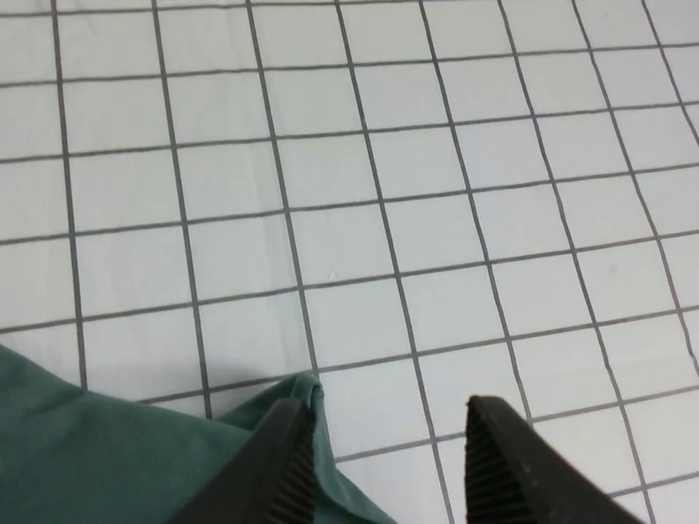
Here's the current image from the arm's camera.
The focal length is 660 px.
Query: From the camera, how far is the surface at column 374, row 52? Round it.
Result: 35 cm
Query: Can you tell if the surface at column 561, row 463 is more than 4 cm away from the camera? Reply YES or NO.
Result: YES
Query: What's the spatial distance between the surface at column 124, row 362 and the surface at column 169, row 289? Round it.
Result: 4 cm
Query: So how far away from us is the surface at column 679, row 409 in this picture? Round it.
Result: 31 cm
